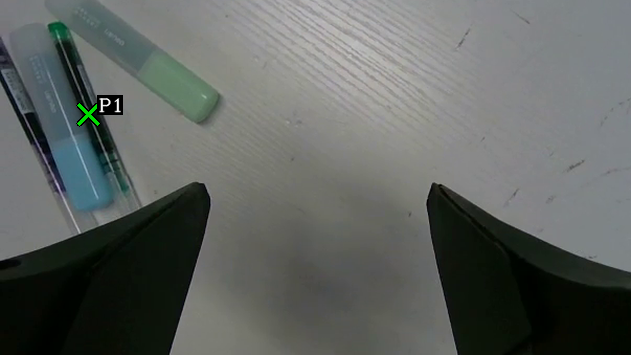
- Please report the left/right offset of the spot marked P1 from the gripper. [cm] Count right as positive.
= -14.7
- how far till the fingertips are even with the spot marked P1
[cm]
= 9.2
